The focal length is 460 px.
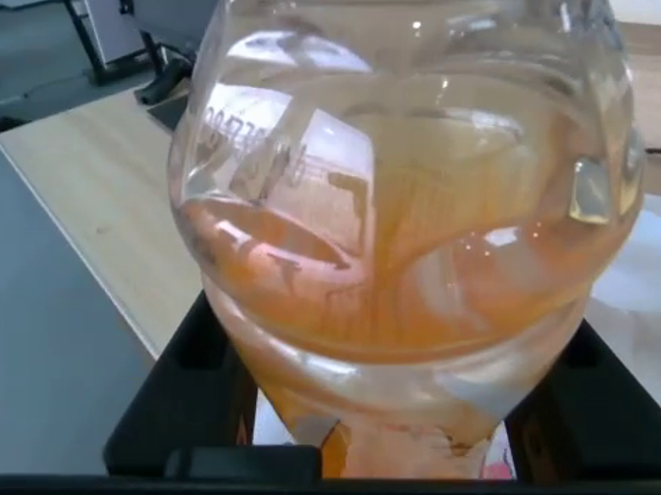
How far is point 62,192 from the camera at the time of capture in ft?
1.83

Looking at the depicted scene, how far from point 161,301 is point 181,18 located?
40.5 cm

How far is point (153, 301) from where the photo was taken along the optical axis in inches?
15.10

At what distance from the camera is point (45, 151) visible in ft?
2.17

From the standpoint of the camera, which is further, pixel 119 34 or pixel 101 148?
pixel 119 34

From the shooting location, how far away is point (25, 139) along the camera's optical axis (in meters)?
0.71

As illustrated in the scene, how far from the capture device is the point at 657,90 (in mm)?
404

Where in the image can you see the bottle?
[411, 207]

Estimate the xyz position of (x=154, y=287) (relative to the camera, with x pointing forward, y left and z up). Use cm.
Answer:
(39.6, 15.2, -3.5)

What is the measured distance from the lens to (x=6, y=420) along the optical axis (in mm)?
1413

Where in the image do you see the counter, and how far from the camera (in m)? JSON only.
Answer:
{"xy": [102, 179], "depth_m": 0.569}

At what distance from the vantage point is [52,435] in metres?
1.34

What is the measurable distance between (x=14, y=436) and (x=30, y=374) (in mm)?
229

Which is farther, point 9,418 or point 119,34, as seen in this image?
point 9,418

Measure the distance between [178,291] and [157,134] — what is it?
34.8cm

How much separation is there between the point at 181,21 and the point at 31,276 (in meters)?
1.74

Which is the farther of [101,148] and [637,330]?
[101,148]

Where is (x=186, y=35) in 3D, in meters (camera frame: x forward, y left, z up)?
(0.595, 0.187, 0.276)

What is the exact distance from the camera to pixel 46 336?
5.408 feet
